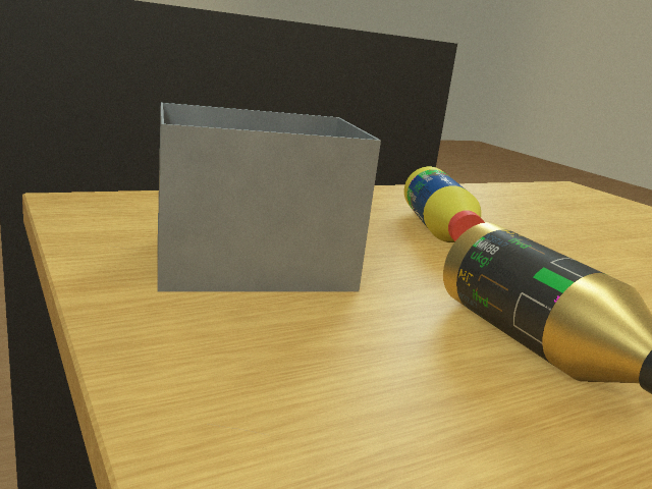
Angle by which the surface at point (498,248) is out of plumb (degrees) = 55
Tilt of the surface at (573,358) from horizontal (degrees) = 73
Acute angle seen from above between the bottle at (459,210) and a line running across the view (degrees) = 85
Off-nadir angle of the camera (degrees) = 71
